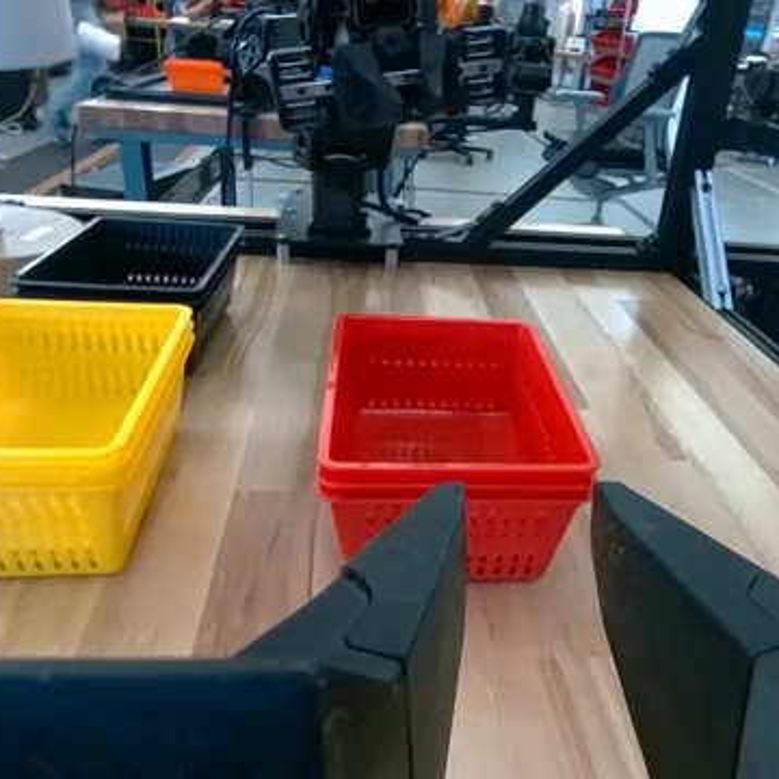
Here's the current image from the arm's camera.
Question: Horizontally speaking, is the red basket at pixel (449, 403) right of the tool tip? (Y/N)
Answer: N

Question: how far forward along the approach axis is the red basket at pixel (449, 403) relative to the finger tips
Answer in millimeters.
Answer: 318 mm

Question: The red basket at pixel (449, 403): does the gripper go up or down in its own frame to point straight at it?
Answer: down

